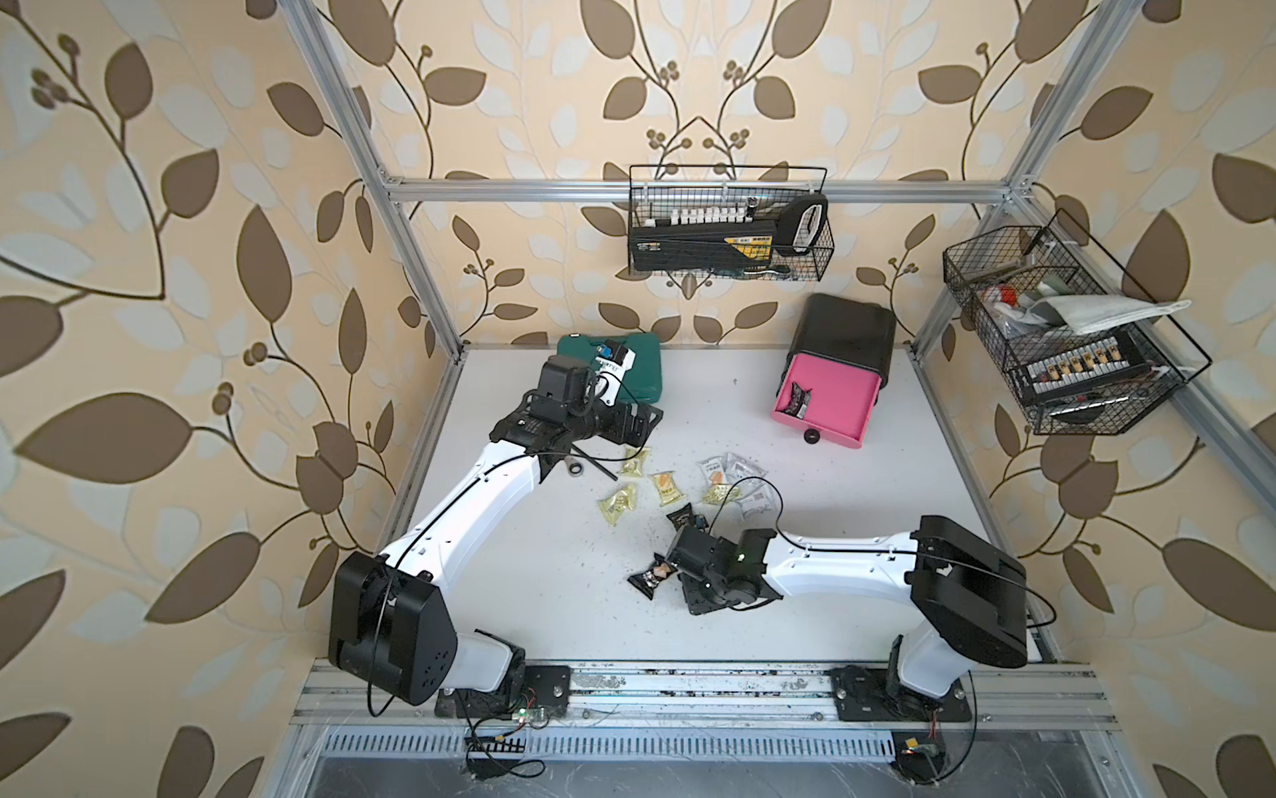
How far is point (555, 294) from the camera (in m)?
1.141
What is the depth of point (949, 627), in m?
0.446
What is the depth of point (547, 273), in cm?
109.7
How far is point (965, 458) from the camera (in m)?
1.082
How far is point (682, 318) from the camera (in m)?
1.209
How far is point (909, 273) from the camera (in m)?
1.096
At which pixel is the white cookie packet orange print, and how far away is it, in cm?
(714, 468), 99.3 cm
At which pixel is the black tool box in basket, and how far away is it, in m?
(688, 239), 0.834 m
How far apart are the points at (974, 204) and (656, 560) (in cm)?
92.8
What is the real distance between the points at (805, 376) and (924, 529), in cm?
53.2
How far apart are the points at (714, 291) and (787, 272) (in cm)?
25.5
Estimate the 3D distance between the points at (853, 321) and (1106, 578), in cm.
61.9
